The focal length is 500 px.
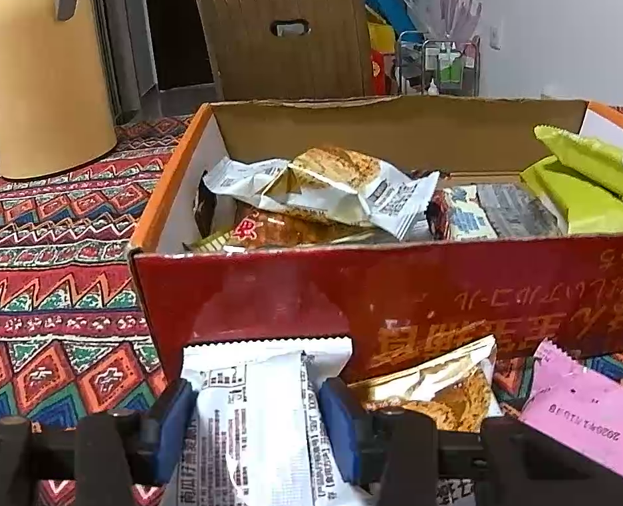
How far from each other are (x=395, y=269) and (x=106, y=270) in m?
0.197

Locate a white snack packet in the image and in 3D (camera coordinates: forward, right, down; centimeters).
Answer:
(260, 423), at (13.6, -1.4, 4.8)

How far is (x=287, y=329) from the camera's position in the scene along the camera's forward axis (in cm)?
18.4

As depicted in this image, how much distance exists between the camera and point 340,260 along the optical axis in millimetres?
168

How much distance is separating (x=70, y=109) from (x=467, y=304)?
42.9cm

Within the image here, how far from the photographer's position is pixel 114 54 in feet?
10.847

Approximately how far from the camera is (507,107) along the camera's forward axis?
0.369 m

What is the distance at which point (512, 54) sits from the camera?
1601mm

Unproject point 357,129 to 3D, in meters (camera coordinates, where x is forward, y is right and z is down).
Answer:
(0.375, 0.036, -0.094)

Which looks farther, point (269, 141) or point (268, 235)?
point (269, 141)

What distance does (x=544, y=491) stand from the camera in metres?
0.066

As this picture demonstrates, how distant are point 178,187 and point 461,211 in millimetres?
154

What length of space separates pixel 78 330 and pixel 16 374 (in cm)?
4.3

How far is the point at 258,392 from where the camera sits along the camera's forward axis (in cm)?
14.5

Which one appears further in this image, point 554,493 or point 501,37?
point 501,37

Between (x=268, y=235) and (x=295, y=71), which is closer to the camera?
(x=268, y=235)

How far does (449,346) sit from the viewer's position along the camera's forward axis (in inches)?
7.66

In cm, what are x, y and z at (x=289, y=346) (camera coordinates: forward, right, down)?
(17.1, -0.7, 3.2)
